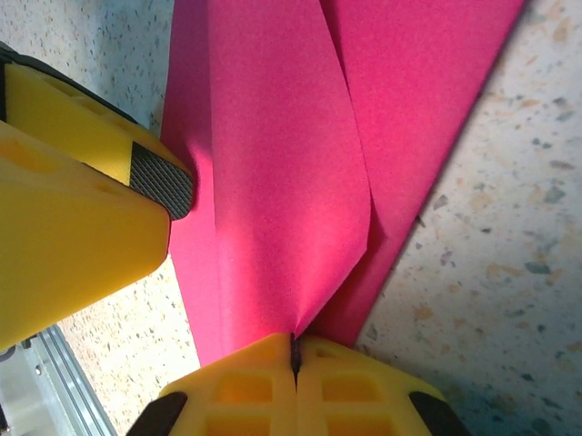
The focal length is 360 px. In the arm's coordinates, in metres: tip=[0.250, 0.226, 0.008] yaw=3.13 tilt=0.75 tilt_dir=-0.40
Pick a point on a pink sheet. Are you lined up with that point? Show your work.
Pink sheet: at (314, 118)
Spot straight below the gripper: (304, 349)
Error right in the picture ≈ 0.007 m
Error up in the picture ≈ 0.059 m
Picture right, in the arm's axes = (cos(yaw), sin(yaw)) = (cos(3.13), sin(3.13)) = (-1.000, 0.012)
Picture up, in the arm's axes = (-sin(yaw), cos(yaw)) = (-0.012, -1.000)
Move = error right · picture right + error up · picture up = 0.007 · (-1.000, 0.012) + 0.059 · (-0.012, -1.000) = (-0.008, -0.059) m
Target = tip + move = (0.250, 0.226) + (-0.008, -0.059) = (0.242, 0.167) m
Distance to move = √((-0.008)² + (-0.059)²) = 0.060 m
Lined up (within 0.02 m)? 0.060 ≥ 0.02, so no
